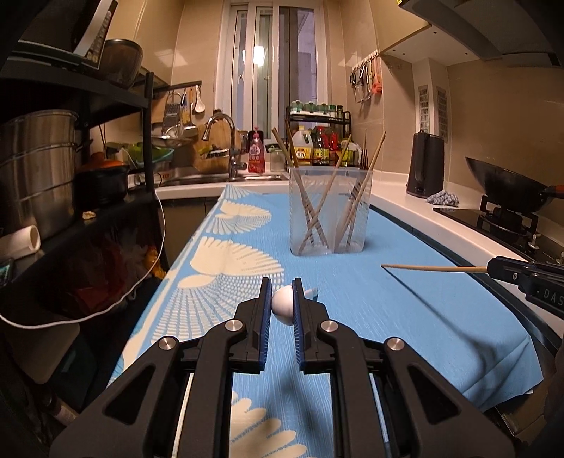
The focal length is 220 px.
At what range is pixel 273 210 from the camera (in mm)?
642

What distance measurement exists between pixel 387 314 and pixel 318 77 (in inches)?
61.47

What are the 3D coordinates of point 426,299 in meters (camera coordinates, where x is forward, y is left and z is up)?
(0.244, -0.201, -0.099)

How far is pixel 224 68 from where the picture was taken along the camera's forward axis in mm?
1182

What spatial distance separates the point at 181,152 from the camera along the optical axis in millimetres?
1223

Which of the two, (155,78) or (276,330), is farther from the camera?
(155,78)

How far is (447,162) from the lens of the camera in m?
0.845

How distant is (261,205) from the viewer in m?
0.676

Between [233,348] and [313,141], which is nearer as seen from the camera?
[233,348]

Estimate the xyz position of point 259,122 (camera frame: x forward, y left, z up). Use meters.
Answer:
(1.358, 0.155, 0.736)

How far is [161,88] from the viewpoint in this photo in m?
1.065

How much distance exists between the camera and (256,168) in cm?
127.1

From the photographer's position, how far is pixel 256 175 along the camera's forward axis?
4.110 ft

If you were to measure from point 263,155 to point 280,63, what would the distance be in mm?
739

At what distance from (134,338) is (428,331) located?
1.070ft

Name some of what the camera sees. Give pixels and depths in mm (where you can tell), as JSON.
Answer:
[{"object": "clear plastic holder", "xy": [330, 211]}, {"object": "white spoon", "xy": [283, 305], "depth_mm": 112}]

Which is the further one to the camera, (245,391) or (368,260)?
(368,260)

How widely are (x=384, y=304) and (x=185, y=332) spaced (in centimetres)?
24.1
